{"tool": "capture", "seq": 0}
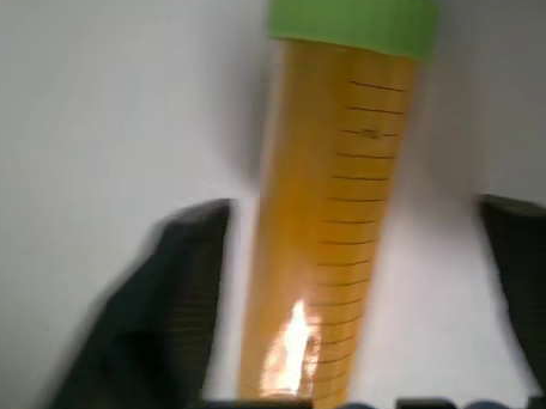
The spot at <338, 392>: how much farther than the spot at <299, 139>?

~0.8 inches

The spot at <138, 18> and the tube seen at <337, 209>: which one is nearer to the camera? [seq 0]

the tube seen at <337, 209>

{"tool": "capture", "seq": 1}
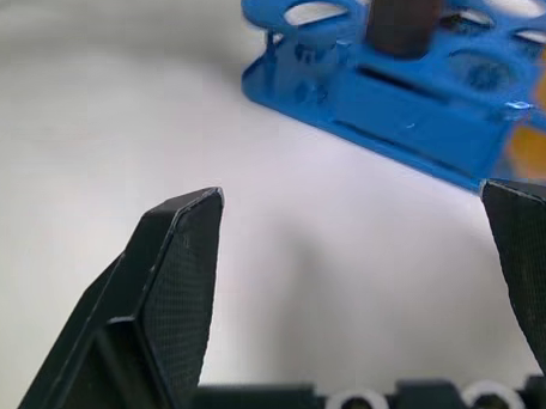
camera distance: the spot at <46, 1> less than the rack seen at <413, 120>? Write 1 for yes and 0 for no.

0

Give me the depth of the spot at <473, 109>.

~6.6 inches

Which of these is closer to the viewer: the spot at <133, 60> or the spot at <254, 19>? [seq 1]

the spot at <254, 19>

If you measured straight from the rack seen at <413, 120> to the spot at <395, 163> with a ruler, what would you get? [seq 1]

~1.1 inches

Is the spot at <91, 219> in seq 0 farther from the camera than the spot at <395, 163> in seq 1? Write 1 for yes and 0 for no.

0

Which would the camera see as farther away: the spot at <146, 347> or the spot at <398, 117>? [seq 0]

the spot at <398, 117>

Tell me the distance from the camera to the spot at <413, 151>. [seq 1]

~7.7 inches

